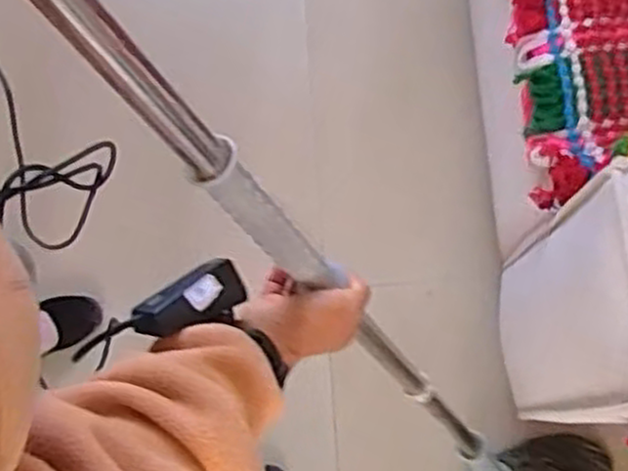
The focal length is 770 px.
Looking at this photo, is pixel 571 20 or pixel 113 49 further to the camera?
pixel 571 20

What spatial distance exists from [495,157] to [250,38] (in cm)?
62.8

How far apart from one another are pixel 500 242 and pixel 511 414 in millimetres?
299

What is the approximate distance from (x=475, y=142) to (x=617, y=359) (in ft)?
2.56

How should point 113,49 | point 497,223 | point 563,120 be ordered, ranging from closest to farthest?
point 113,49 < point 563,120 < point 497,223

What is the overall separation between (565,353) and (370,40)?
3.106ft

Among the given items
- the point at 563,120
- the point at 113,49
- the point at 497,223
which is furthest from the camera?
the point at 497,223

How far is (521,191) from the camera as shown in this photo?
134.1 centimetres

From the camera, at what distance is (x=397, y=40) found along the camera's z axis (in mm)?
1624

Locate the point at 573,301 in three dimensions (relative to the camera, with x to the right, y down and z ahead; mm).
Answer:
(297, 76, 880)

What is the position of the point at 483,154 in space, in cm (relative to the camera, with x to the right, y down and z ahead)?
(31.6, -14.8, 145.5)

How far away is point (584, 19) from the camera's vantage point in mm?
982

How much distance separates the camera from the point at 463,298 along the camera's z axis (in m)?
1.35

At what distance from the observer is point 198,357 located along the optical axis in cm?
44.0

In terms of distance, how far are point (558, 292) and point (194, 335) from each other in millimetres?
603

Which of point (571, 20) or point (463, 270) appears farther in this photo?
point (463, 270)

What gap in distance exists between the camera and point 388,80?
1610 mm

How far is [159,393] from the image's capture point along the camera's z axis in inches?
15.36

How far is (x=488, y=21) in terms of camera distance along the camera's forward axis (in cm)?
152.2

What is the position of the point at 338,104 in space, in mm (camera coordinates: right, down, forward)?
(51, -271, 1630)

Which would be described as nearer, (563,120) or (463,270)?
(563,120)

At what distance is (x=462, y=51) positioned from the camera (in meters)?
1.55

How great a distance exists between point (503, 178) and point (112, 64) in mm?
1128
